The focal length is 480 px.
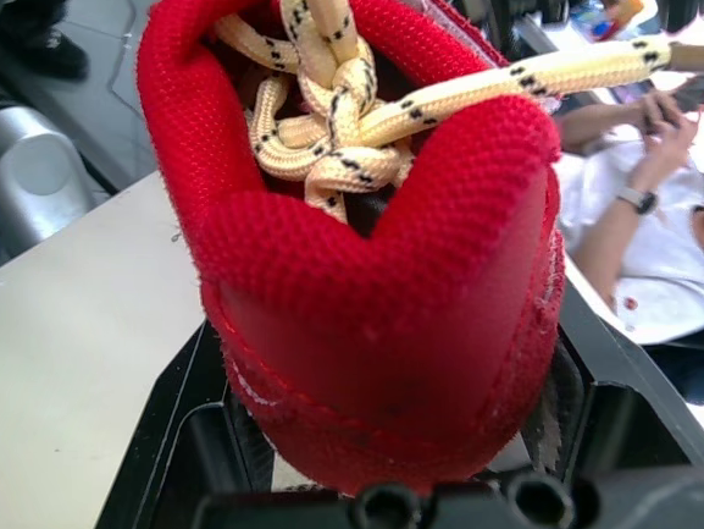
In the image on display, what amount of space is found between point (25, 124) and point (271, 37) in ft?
1.608

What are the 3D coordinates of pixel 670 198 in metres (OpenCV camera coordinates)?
(0.626, -0.130, 0.932)

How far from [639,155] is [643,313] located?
1.034 feet

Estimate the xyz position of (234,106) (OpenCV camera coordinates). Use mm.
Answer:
(-15, -20, 61)

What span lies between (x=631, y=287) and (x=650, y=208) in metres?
0.151

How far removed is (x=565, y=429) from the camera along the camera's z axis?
6.7 cm

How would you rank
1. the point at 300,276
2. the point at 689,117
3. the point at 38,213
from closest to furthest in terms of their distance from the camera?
the point at 300,276, the point at 38,213, the point at 689,117

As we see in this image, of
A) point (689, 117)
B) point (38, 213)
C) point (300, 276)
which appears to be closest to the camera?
point (300, 276)

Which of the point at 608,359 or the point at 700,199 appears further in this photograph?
the point at 700,199

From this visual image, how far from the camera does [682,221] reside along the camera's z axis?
90.8 centimetres

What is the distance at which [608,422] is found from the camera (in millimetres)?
62

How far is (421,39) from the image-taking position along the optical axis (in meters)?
0.060

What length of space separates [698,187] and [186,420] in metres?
1.149

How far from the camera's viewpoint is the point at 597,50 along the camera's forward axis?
0.192 feet

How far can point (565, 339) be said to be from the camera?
0.222 ft

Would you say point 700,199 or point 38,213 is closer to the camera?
point 38,213

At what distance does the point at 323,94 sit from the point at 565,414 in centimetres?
5.5

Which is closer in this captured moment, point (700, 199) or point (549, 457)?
point (549, 457)

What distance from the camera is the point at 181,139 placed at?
0.188ft

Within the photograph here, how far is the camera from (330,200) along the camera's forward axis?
0.061 metres

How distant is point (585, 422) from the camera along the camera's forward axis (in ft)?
0.209

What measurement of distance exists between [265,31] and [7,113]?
0.502 metres

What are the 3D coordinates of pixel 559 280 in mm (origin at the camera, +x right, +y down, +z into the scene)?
(28, 2, 63)
